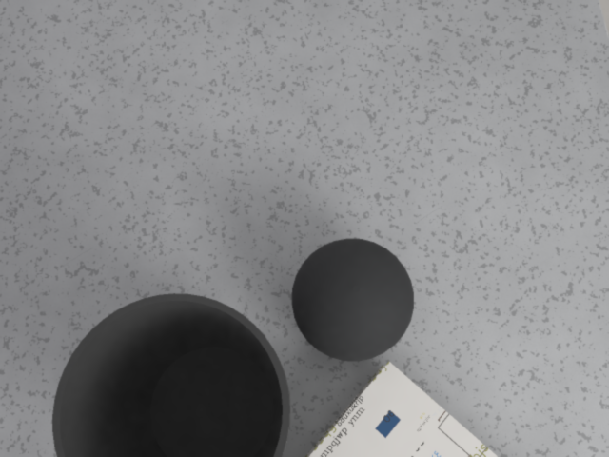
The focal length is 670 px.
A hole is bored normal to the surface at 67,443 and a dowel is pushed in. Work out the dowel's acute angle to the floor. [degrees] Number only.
1
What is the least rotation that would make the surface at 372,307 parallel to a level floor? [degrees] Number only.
22
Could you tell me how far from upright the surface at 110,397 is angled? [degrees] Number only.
5
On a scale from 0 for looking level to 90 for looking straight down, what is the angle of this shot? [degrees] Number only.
75
